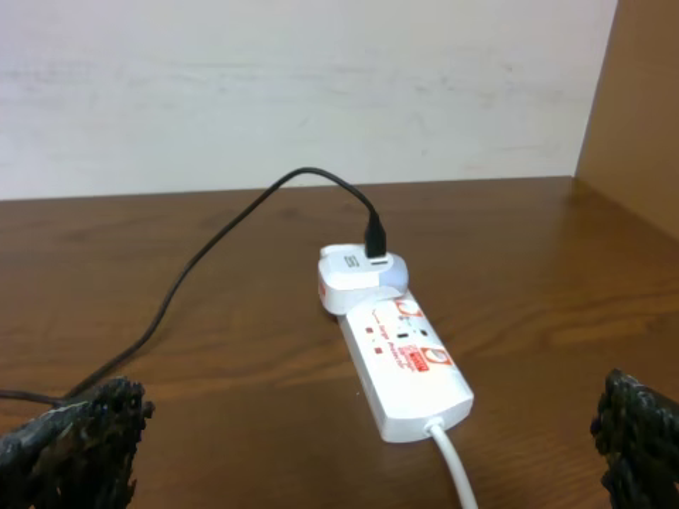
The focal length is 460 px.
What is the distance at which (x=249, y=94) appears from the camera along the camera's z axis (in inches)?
21.56

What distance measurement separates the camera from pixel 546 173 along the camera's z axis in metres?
0.70

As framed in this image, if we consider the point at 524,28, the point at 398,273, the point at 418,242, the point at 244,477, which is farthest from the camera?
the point at 524,28

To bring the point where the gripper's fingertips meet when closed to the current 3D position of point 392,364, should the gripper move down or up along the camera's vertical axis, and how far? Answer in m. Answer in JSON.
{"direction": "down", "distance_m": 0.036}

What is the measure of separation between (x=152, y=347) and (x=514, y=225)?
414 mm

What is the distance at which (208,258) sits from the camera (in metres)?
0.46

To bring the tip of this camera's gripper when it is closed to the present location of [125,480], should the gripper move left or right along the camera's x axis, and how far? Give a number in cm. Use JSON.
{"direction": "left", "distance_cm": 4.7}

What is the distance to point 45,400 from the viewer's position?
302 millimetres

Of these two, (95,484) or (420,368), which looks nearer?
(95,484)

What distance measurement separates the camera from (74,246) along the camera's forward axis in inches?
18.47

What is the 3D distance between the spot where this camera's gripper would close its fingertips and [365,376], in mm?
211

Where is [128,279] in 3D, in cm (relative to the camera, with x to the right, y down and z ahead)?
(-19.1, 2.2, 42.4)

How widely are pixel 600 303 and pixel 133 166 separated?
53.1 cm

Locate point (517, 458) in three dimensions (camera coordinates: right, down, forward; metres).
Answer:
(0.107, 0.123, 0.271)

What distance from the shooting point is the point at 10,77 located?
486 mm

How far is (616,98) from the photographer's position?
614mm

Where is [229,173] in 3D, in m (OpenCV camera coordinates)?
(-0.139, -0.103, 0.590)

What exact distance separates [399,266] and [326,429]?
13.1 cm

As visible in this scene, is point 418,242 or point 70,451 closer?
point 70,451

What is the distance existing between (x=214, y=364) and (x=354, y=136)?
37.2cm

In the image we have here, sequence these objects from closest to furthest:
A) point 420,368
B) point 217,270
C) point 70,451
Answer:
1. point 70,451
2. point 420,368
3. point 217,270

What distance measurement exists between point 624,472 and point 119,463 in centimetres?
9.5

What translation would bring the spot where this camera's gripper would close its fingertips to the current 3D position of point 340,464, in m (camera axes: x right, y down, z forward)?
(-0.004, 0.088, 0.173)

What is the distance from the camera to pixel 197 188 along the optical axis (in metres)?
0.59

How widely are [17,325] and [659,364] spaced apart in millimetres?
501

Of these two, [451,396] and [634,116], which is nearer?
[451,396]

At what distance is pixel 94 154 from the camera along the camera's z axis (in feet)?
1.78
